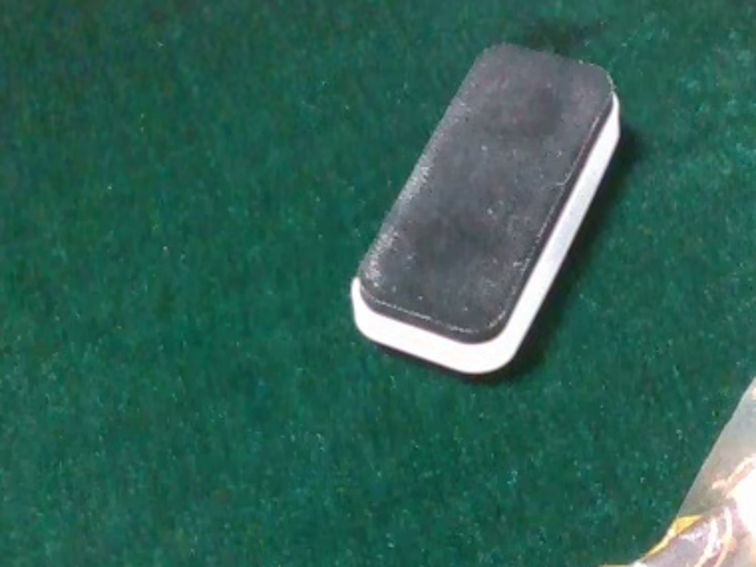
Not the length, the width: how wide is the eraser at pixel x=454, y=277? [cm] roughly 6.1 centimetres
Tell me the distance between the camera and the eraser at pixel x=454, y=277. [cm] roughly 40.4 centimetres
